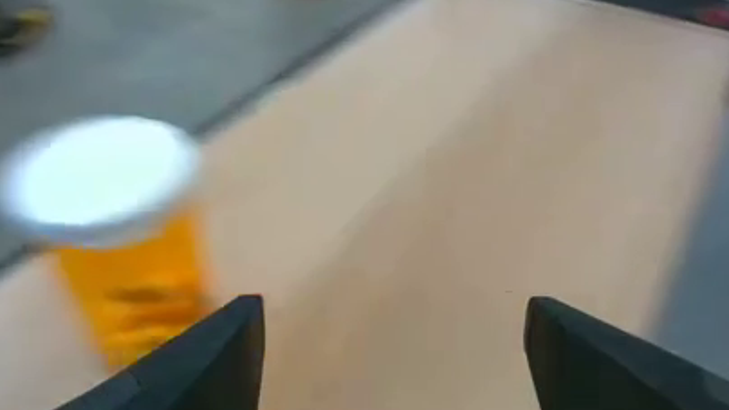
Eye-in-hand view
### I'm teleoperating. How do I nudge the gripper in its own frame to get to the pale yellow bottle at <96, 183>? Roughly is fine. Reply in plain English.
In gripper coordinates, the offset from the fingertips to the pale yellow bottle at <96, 183> is 7 cm left, 2 cm up and 4 cm forward.

